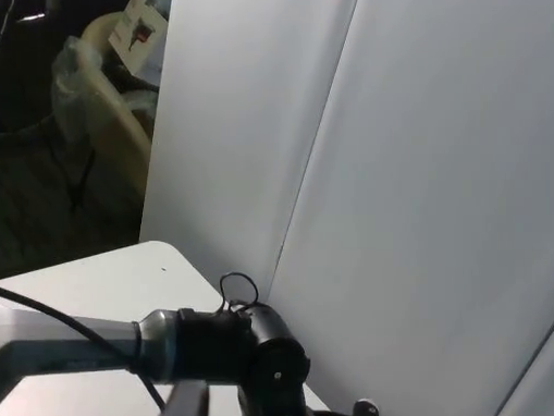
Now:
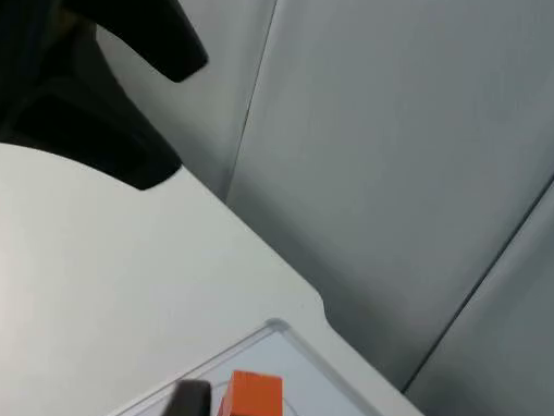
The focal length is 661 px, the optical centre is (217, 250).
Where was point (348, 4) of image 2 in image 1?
[371, 169]
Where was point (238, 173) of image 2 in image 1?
[271, 304]
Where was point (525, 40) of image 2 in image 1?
[523, 210]
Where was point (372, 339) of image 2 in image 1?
out of view
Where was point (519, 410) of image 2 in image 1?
out of view
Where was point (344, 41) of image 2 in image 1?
[367, 198]
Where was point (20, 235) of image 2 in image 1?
hidden
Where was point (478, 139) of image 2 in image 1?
[487, 290]
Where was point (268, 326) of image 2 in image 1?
out of view
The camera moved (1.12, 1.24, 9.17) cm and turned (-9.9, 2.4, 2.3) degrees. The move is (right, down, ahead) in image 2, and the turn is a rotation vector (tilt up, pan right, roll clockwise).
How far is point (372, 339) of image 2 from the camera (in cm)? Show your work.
Same point in image 1: out of view, so can't triangulate
Depth by eye ≈ 89.2 cm
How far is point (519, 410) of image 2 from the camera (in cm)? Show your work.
Same point in image 1: out of view, so can't triangulate
Depth by eye ≈ 74.0 cm
